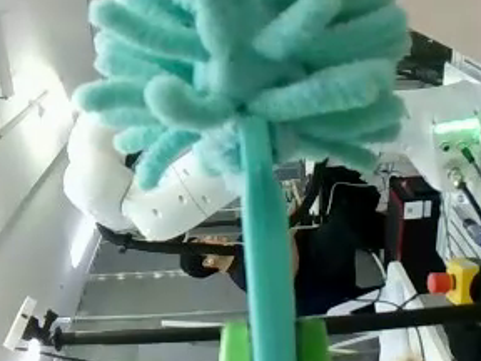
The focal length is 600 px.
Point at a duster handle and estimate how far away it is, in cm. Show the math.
Pixel: (266, 266)
Opposite edges: (251, 343), (296, 340)
Span in pixels = √((296 − 251)² + (343 − 340)²) = 45 px
Real span ≈ 1.0 cm
Distance = focal length × real span ÷ span in pixels = 600 × 1.0 ÷ 45 = 13.3 cm
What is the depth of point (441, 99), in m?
0.984
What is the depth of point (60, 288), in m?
4.320
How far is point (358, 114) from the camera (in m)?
0.149
